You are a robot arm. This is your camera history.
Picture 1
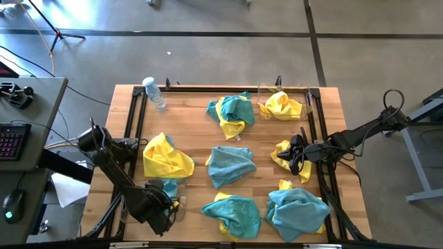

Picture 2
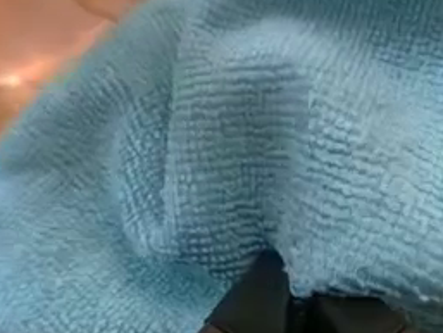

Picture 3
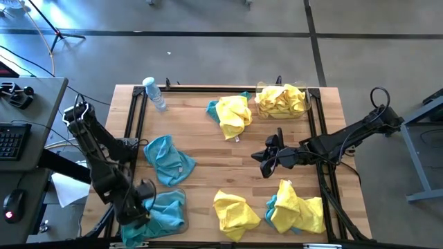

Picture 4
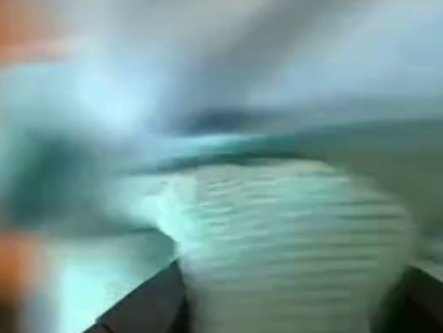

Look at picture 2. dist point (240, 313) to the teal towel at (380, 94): 4.6 cm.
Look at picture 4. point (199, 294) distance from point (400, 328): 3.2 cm.
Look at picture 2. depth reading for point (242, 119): 9.9 cm.
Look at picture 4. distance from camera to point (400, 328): 8.6 cm.
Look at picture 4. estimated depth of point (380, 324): 9.2 cm.
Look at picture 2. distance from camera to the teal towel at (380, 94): 9.7 cm.
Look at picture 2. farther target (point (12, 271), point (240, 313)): Point (12, 271).
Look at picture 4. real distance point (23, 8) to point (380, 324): 15.8 cm.
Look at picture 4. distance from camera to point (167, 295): 8.3 cm.
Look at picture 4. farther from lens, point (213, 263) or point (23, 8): Point (23, 8).
